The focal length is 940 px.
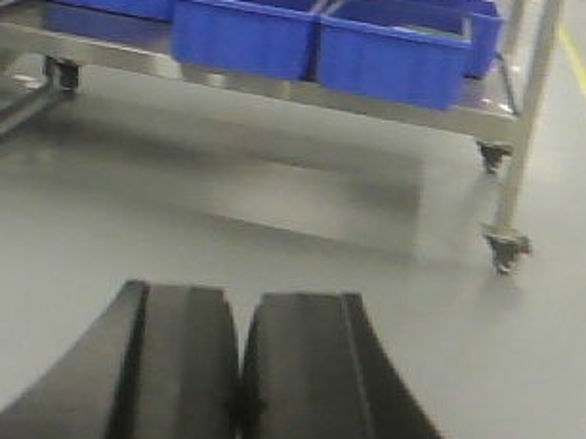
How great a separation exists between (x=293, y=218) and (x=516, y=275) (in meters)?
0.570

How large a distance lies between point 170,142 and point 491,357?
3.891 ft

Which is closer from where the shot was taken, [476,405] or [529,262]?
[476,405]

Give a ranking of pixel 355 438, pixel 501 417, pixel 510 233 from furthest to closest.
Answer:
1. pixel 510 233
2. pixel 501 417
3. pixel 355 438

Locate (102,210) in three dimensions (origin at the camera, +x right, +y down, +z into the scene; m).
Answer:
(-0.474, -0.020, 2.325)

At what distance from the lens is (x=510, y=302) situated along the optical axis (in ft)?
7.512

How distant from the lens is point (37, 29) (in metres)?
2.266

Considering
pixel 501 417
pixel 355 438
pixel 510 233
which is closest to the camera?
pixel 355 438

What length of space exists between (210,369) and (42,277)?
1992 mm

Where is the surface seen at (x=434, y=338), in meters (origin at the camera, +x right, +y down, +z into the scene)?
(0.300, 0.252, 2.082)

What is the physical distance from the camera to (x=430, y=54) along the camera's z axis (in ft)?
6.898

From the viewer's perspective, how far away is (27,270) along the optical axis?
2.038 meters

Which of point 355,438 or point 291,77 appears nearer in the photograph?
point 355,438

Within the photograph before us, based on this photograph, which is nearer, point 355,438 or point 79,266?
point 355,438

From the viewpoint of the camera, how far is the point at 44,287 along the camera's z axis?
1980 millimetres

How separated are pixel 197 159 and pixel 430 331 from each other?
0.912 m

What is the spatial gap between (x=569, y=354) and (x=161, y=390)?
2140 mm

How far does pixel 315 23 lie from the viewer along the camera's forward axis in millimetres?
2126

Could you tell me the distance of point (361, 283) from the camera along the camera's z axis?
2211 millimetres

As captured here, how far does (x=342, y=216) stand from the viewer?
8.325 feet

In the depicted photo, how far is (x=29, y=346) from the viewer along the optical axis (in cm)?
178.5

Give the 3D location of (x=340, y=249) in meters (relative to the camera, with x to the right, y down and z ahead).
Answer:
(0.117, 0.072, 2.358)
